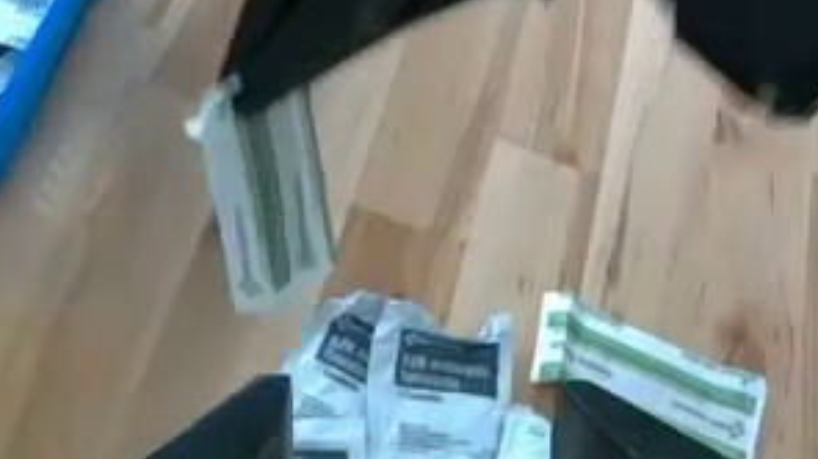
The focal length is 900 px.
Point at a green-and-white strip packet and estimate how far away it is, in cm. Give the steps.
Location: (697, 394)
Edge pixels: (539, 332), (762, 421)
Apparent span = √((762 − 539)² + (421 − 332)²) = 240 px
Real span ≈ 8.5 cm
Depth = focal length × real span ÷ apparent span = 900 × 8.5 ÷ 240 = 31.9 cm
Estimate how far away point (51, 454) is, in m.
0.258
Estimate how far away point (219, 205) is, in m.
0.225
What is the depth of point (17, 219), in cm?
28.5
